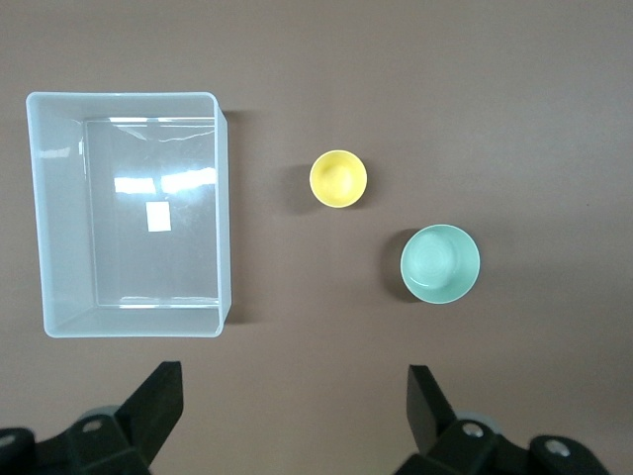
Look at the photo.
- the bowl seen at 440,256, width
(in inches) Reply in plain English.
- About 4.6 inches, judging by the image.
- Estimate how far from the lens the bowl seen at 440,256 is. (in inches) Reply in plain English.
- Roughly 24.2 inches from the viewpoint.
